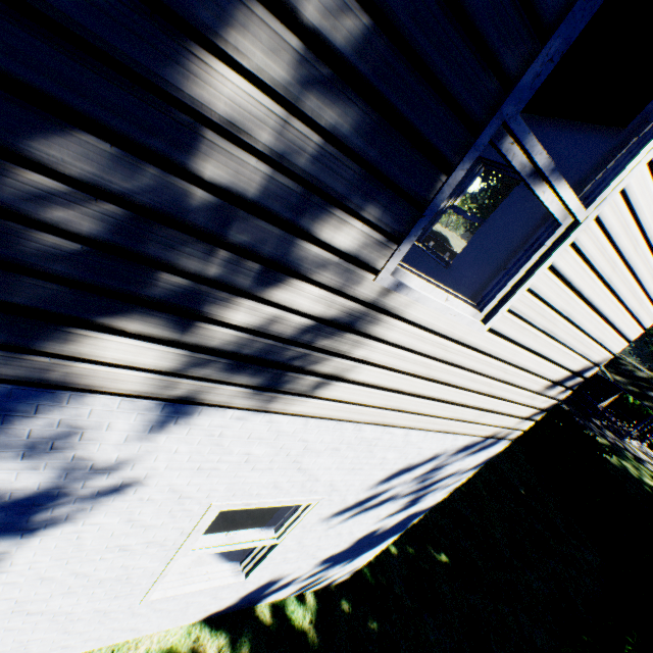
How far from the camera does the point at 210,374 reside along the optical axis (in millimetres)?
1561

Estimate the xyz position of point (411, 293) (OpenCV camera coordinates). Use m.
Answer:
(0.44, -0.17, 1.68)

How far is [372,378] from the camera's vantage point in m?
2.04

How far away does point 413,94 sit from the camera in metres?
1.11

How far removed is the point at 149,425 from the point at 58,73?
140 centimetres

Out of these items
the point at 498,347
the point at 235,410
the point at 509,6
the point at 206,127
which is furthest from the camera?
the point at 498,347

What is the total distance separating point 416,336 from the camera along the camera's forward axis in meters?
1.93

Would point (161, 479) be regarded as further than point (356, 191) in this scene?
Yes

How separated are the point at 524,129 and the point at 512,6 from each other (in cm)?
42

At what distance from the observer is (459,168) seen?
1331mm

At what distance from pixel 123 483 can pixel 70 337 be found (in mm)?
1051

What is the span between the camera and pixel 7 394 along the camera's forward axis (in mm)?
1264

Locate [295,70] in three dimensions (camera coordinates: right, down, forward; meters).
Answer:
(-0.09, -0.75, 0.96)

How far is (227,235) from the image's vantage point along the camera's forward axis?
1.18m

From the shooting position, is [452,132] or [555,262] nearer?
[452,132]

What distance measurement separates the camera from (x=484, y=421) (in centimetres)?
310

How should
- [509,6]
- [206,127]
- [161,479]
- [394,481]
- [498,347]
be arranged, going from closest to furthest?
1. [206,127]
2. [509,6]
3. [161,479]
4. [498,347]
5. [394,481]

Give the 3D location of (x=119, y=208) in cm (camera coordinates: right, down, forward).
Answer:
(-64, -37, 102)

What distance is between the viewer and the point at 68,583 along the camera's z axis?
2270 mm

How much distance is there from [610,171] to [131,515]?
133 inches

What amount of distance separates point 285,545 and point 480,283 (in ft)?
12.6

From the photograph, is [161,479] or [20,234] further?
[161,479]

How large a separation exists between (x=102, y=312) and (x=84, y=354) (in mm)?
215
